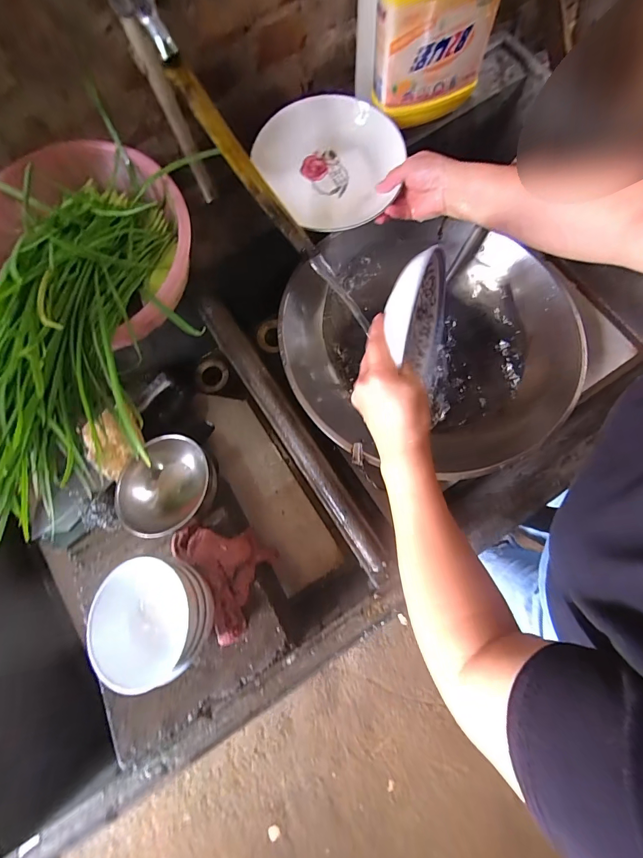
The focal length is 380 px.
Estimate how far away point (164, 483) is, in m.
0.435
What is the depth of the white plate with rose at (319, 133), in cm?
51.1
